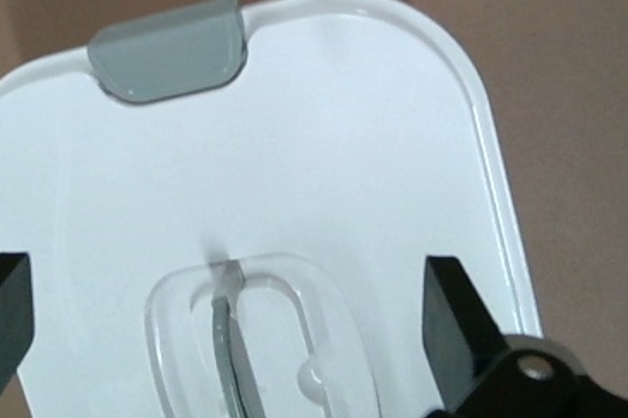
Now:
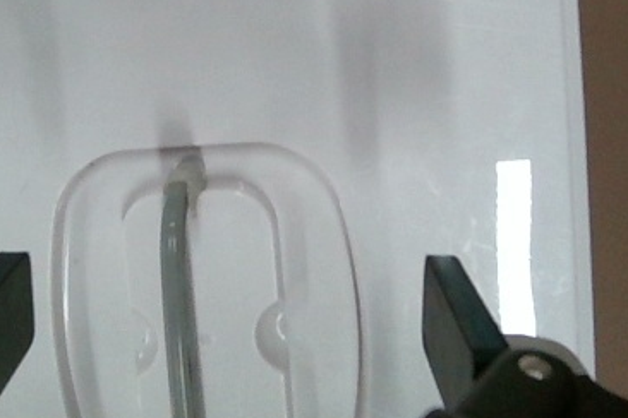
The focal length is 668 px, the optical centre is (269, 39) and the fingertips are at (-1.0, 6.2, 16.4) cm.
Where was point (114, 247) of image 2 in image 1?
[188, 332]
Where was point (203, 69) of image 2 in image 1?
[227, 207]
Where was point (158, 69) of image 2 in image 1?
[196, 210]
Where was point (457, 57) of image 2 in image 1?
[406, 178]
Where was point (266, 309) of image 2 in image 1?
[303, 363]
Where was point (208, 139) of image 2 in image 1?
[240, 254]
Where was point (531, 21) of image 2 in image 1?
[456, 147]
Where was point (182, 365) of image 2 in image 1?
[237, 407]
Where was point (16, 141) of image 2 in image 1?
[108, 269]
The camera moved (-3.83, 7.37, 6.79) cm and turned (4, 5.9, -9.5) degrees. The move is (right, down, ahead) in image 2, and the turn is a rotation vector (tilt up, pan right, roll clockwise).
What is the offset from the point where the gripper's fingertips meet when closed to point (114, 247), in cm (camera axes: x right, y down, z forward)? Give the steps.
Match in image 1: (188, 332)
Lens distortion: small
With the camera's turn undone = (188, 332) rotated by (-4, -5.9, 9.5) degrees = (59, 372)
Parallax in y = 372 − 247 = 125 px
Pixels from centre = 372 − 39 = 333 px
Depth = (focal length × move down − pixels from centre × move ahead) / parallax = (668 × 7.37 − 333 × 6.79) / 125 = (4923.16 − 2261.07) / 125 = 2662.09 / 125 = 21.3 cm
Right of the camera = (x − centre x) × depth / focal length = (114 − 269) × 21.3 / 668 = -4.9 cm
Down from the camera = (y − centre y) × depth / focal length = (247 − 39) × 21.3 / 668 = 6.6 cm
From the fingertips = (right, down, depth) − fingertips = (-4.9, 6.6, 21.3) − (-1.0, 6.2, 16.4) = (-3.9, 0.4, 4.9) cm
Is that point where the fingertips would close? no
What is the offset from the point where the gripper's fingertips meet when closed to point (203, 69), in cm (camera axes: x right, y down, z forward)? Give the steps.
Match in image 1: (227, 207)
Lens distortion: small
With the camera's turn undone = (227, 207) rotated by (-4, -5.9, 9.5) degrees = (124, 245)
Parallax in y = 245 − 69 = 176 px
Pixels from centre = 245 − 39 = 206 px
Depth = (focal length × move down − pixels from centre × move ahead) / parallax = (668 × 7.37 − 206 × 6.79) / 176 = (4923.16 − 1398.74) / 176 = 3524.42 / 176 = 20.0 cm
Right of the camera = (x − centre x) × depth / focal length = (203 − 269) × 20.0 / 668 = -2.0 cm
Down from the camera = (y − centre y) × depth / focal length = (69 − 39) × 20.0 / 668 = 0.9 cm
From the fingertips = (right, down, depth) − fingertips = (-2.0, 0.9, 20.0) − (-1.0, 6.2, 16.4) = (-1.0, -5.3, 3.6) cm
Is that point where the fingertips would close? no
